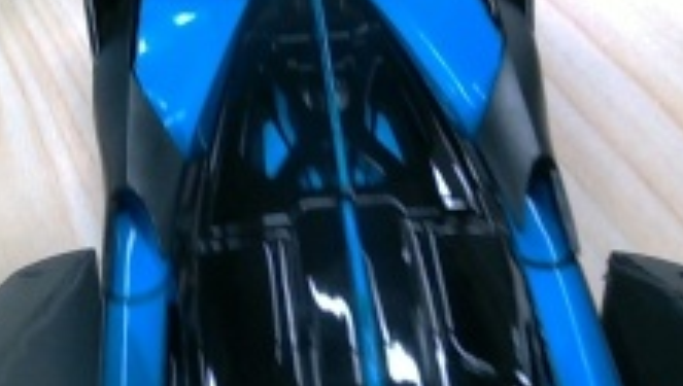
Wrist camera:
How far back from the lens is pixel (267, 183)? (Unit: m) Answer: Somewhere near 0.084 m.
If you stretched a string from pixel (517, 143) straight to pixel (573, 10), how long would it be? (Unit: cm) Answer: Around 7.3 cm.
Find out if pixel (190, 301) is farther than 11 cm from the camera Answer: no
